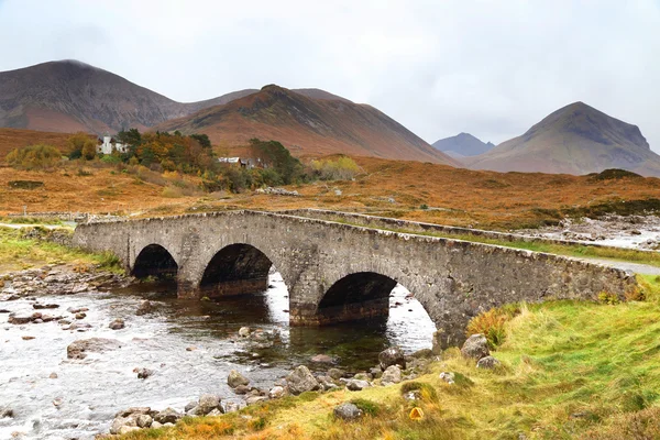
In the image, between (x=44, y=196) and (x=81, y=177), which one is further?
(x=81, y=177)

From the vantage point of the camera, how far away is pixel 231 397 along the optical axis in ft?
48.2

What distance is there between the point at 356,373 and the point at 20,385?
1026 centimetres

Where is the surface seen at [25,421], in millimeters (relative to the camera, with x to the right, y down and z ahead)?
(-7771, 5157, 13312)

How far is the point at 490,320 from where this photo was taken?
42.2 ft

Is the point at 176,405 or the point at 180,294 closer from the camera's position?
the point at 176,405

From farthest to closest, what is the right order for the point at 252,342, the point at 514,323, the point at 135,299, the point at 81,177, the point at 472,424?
the point at 81,177, the point at 135,299, the point at 252,342, the point at 514,323, the point at 472,424

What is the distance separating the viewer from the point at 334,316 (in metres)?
22.8

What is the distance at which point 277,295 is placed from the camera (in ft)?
100

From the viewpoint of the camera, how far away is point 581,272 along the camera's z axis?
11.8m

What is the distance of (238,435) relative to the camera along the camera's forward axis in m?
9.38

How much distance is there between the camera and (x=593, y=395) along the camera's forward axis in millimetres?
7531

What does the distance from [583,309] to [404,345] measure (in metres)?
9.50

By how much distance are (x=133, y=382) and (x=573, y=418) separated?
13.5 metres

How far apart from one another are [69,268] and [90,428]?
24.5 meters

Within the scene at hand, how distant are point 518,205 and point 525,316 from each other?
57.6 metres

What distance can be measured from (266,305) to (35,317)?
10.8 m

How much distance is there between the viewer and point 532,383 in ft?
28.9

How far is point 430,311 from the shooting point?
16.1 metres

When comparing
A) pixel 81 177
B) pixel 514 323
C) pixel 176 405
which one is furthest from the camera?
pixel 81 177

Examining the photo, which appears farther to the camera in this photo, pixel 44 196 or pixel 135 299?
pixel 44 196

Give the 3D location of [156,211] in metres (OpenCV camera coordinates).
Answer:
(-17.07, -0.81, 51.34)

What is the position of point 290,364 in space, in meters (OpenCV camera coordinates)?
(-1.34, 4.96, 17.86)
